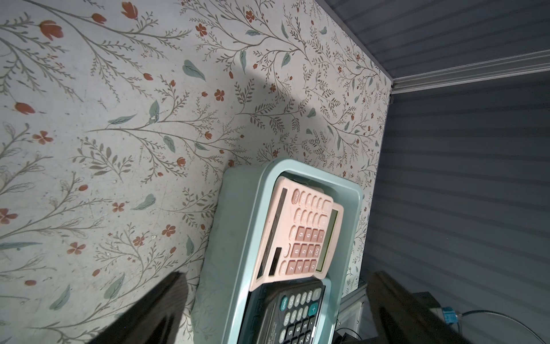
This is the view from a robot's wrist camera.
**Report the horizontal and vertical correction that brings the gripper in line with the black calculator at 283,305. Reply in plain English.**
1.2 cm to the right and 16.6 cm down to line up with the black calculator at 283,305.

**Estimate the camera's range to the black calculator at 283,305. Tell me briefly.**
It's about 24.7 cm away.

**what is distance of the pink calculator at 302,225 to the camera
Tell me briefly.**
25.8 cm, roughly.

**Is the tool tip left of the pink calculator at 302,225?**
Yep.

